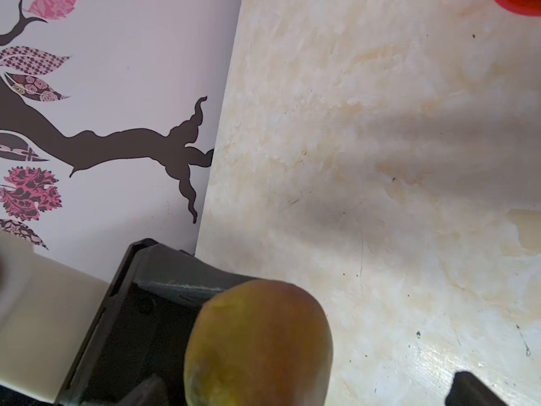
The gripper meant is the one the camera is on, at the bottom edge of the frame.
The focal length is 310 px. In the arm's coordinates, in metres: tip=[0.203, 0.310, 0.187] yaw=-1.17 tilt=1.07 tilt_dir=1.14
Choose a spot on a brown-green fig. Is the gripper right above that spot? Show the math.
Brown-green fig: at (259, 367)
Spot straight below the gripper: (521, 345)
Offset right in the image ≈ -0.013 m
Offset up in the image ≈ 0.006 m, after correcting for the viewing angle (in raw pixels, the point is below the landing spot)
Image right, in the arm's axes = (cos(yaw), sin(yaw)) = (cos(-1.17), sin(-1.17)) = (0.390, -0.921)
Image up, in the arm's axes = (-sin(yaw), cos(yaw)) = (0.921, 0.390)
Move = offset right × image right + offset up × image up = -0.013 × (0.390, -0.921) + 0.006 × (0.921, 0.390) = (0.000, 0.014) m
Goal = tip + move = (0.203, 0.310) + (0.000, 0.014) = (0.203, 0.324) m
Length of the move = √(0.000² + 0.014²) = 0.014 m
Lined up (within 0.02 m)? 0.014 < 0.02, so yes
